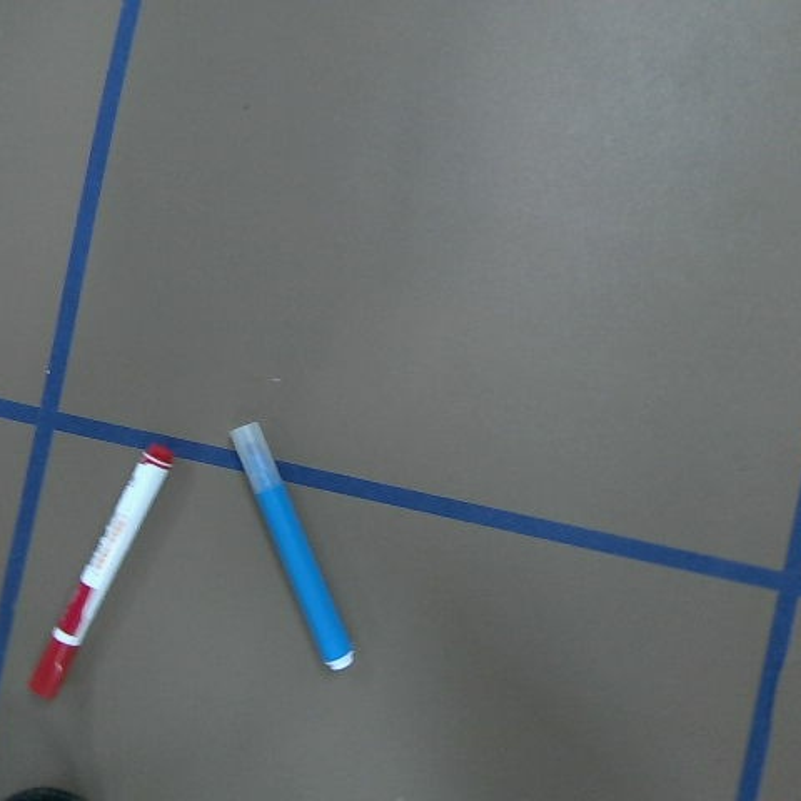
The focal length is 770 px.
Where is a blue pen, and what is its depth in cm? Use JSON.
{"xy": [287, 533], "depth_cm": 39.6}
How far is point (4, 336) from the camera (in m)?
0.424
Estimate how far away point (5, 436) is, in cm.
42.2
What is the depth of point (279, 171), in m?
0.414
